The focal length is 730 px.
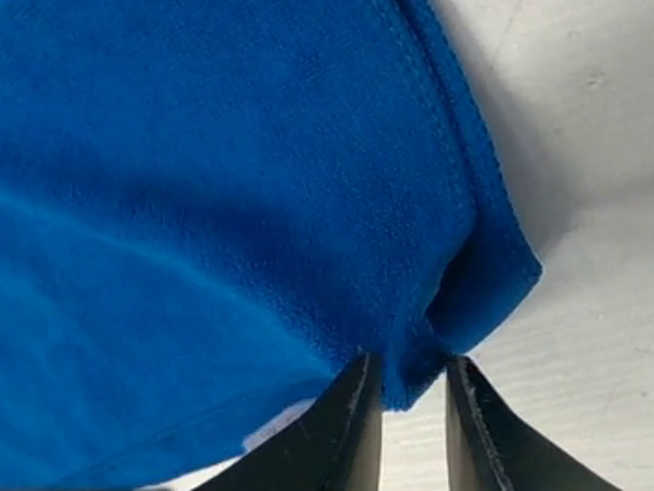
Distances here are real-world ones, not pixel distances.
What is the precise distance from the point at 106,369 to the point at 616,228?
0.601ft

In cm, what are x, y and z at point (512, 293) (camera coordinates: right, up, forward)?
(4.6, -1.2, 17.9)

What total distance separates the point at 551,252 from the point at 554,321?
2.1 cm

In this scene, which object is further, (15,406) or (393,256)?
(15,406)

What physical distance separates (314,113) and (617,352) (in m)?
0.10

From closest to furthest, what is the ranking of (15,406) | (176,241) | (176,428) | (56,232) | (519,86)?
(519,86), (176,241), (56,232), (176,428), (15,406)

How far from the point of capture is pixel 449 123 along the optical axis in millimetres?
166

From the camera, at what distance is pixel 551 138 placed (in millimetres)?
161

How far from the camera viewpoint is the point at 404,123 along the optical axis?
16.8 cm

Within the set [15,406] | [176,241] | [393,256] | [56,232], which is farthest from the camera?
[15,406]

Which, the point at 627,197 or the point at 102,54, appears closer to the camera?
the point at 627,197

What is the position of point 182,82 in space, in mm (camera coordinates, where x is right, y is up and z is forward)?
(-35, 40, 189)

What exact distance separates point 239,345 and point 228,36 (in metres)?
0.10

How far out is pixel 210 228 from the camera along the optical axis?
203 millimetres

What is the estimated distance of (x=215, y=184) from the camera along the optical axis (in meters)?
0.20

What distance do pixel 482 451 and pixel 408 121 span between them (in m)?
0.10

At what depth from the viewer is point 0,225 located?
0.804 feet

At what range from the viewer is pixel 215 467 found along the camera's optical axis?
0.28 metres

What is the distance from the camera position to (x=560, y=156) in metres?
0.16

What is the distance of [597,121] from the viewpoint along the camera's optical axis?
0.15 metres

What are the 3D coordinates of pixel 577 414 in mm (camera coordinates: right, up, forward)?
(70, -47, 196)

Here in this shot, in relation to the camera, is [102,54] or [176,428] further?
[176,428]

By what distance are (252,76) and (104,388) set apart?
0.477 ft
